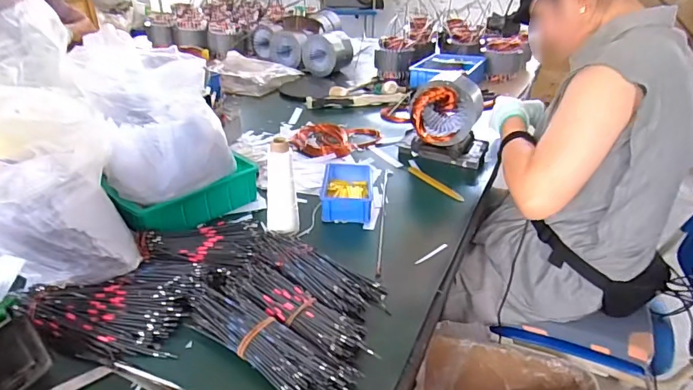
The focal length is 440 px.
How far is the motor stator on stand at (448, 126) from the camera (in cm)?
103.0
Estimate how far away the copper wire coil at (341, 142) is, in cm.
114.3
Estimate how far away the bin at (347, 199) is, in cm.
88.1
